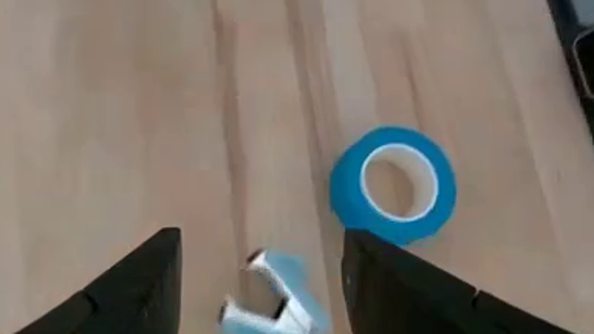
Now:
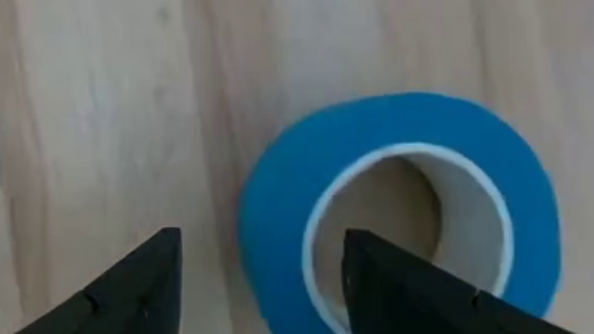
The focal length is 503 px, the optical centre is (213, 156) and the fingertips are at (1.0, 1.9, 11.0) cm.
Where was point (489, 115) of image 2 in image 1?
[421, 134]
